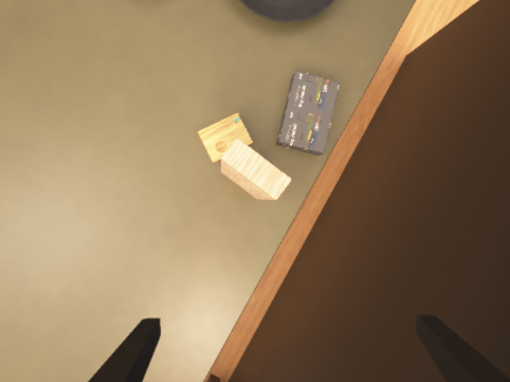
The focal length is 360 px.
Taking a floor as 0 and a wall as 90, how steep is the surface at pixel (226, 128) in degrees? approximately 0 deg
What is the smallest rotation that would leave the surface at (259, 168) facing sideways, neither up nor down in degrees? approximately 90 deg
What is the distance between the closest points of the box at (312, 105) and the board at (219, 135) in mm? approximately 40 millimeters
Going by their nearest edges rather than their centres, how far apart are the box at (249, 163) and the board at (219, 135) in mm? approximately 6 millimeters
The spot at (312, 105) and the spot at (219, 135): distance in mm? approximately 165 millimeters
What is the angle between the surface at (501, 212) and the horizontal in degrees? approximately 90 deg
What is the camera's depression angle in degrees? approximately 85 deg
